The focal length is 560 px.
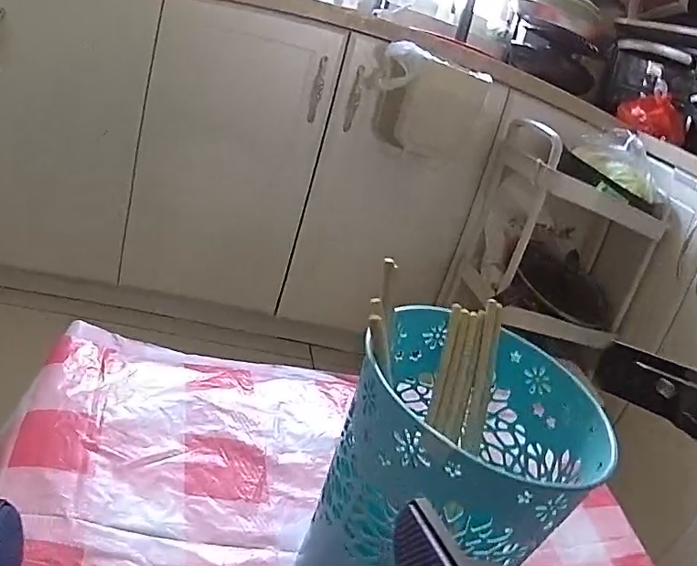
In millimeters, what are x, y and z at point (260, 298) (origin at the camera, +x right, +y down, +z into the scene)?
(-207, 36, 1315)

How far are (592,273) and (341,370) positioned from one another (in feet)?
2.283

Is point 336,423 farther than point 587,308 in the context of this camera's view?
No

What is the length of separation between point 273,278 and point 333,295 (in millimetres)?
148

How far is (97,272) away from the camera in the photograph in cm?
121.1

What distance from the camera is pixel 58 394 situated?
1.154 feet

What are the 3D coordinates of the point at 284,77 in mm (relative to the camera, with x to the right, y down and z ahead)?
(-111, -422, 1100)

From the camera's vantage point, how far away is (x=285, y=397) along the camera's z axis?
1.486 feet

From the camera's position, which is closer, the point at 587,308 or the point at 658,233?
the point at 658,233

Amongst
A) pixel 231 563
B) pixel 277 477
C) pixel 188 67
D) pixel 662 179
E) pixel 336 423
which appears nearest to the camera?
pixel 231 563

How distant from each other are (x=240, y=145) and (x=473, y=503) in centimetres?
105.2

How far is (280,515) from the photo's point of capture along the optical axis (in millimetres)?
337

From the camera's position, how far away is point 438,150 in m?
1.119

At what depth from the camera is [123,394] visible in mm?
380

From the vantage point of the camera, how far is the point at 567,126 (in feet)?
4.047

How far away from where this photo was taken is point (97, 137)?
3.533 feet

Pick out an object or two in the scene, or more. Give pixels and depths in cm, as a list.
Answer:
- red-and-white checked tablecloth (174, 513): 30.5 cm
- teal perforated utensil holder (447, 475): 19.8 cm

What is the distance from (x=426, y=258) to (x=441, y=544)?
1244 mm
